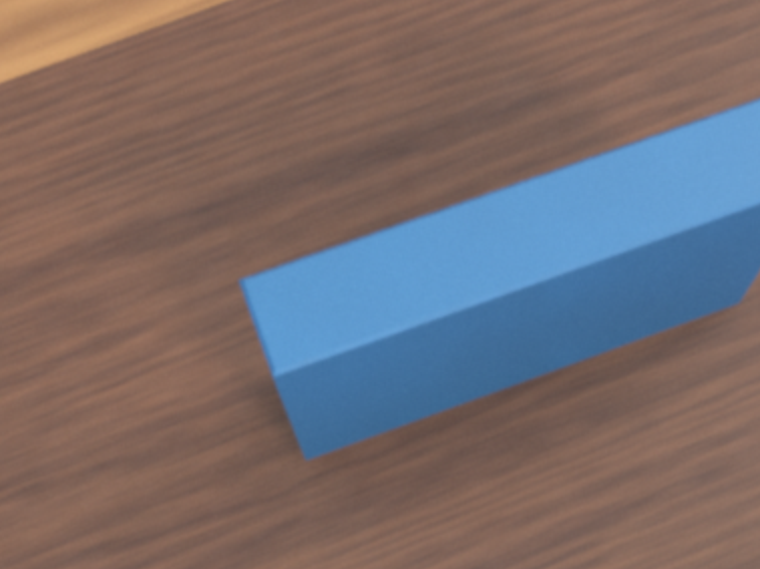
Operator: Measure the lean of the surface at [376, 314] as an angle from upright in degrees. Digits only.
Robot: 90
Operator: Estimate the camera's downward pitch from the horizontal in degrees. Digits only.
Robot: 71
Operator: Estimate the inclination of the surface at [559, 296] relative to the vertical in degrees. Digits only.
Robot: 0
